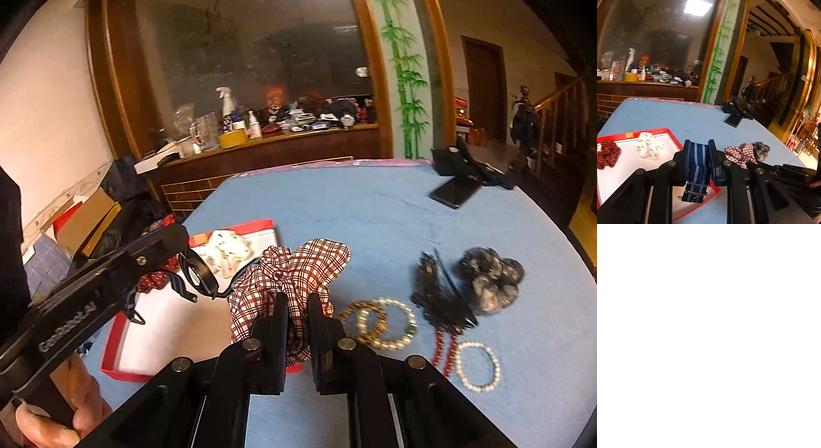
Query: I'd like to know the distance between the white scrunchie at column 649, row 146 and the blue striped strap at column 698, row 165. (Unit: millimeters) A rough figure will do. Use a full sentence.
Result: distance from the white scrunchie at column 649, row 146 to the blue striped strap at column 698, row 165 is roughly 200 mm
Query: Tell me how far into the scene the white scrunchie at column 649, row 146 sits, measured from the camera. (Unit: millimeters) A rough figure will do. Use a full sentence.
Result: The distance from the camera to the white scrunchie at column 649, row 146 comes out to 228 mm.
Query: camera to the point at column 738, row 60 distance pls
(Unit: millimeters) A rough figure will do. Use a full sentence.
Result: The point at column 738, row 60 lies at roughly 837 mm from the camera.
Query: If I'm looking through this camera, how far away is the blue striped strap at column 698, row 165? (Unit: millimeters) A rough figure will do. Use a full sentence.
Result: In this image, the depth of the blue striped strap at column 698, row 165 is roughly 91 mm.
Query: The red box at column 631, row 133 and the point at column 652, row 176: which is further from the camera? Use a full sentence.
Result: Ranking the red box at column 631, row 133 and the point at column 652, row 176 by depth, the farther comes out as the red box at column 631, row 133.
